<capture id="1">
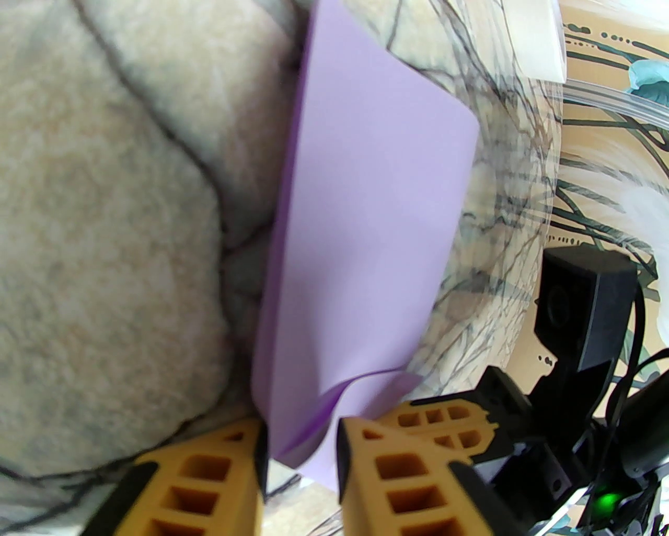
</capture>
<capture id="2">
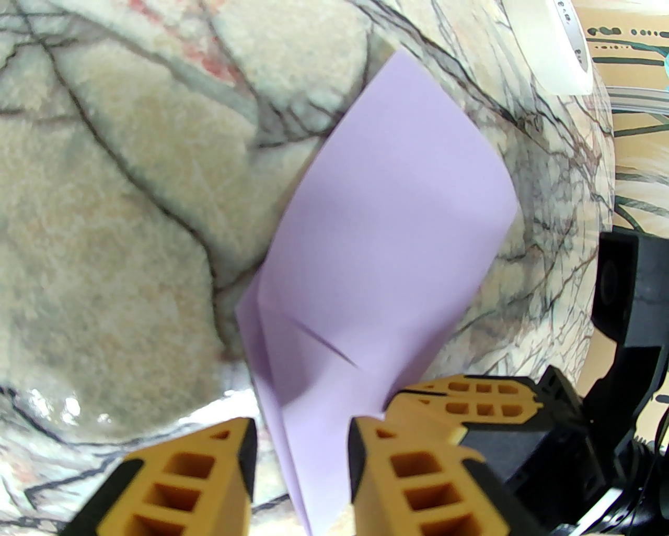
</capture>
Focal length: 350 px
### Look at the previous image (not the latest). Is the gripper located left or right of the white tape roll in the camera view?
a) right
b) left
b

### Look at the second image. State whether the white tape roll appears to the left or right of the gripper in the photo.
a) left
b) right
b

